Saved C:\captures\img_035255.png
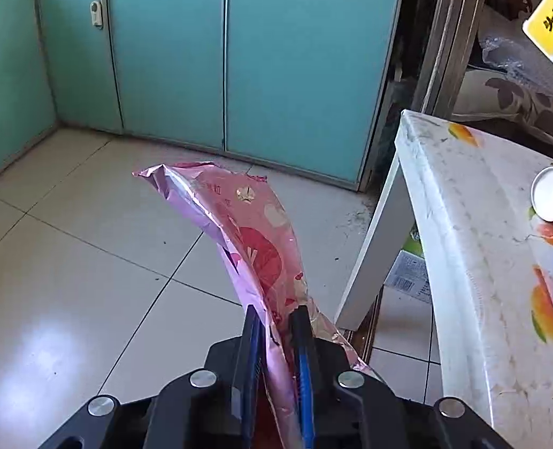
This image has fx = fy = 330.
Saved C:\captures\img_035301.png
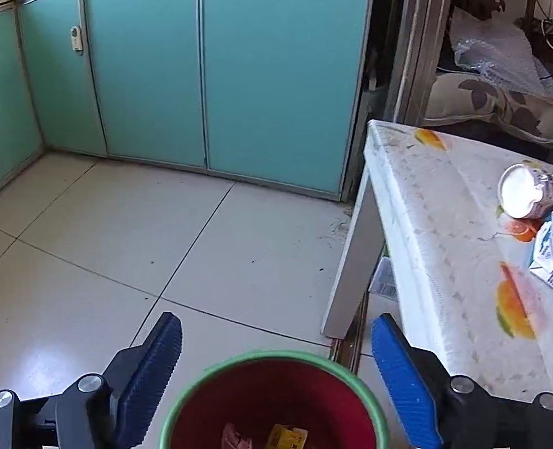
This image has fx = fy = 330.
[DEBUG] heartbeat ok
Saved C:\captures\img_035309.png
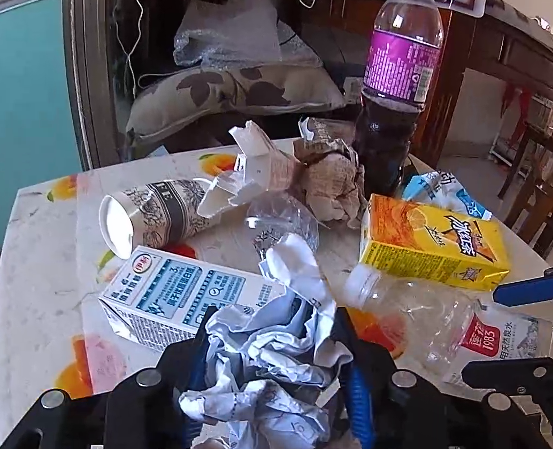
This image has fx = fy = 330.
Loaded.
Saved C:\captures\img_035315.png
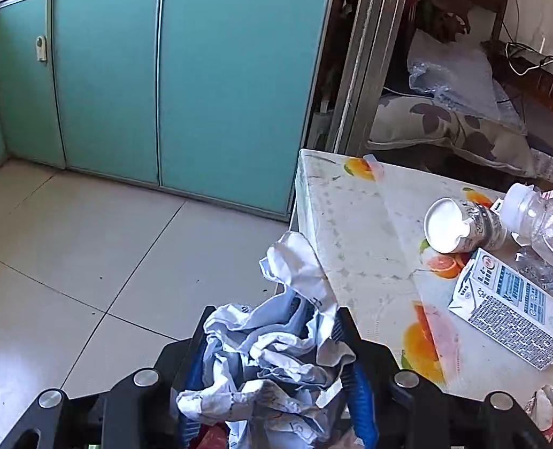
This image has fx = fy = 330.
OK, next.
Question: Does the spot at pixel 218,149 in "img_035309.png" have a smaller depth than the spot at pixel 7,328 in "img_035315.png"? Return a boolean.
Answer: True

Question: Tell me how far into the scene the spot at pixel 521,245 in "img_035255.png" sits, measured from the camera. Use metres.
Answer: 0.211m

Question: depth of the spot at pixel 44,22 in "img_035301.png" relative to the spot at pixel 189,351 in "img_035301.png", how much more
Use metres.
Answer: 0.154m

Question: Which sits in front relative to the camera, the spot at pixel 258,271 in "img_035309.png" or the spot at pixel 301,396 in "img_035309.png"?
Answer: The spot at pixel 301,396 in "img_035309.png"

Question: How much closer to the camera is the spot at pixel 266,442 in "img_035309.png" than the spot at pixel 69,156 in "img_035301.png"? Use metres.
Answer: 1.088m

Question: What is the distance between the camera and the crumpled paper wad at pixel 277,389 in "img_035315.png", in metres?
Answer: 0.071m

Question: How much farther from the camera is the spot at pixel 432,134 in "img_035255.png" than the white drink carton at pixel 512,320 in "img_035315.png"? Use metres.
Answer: 0.126m

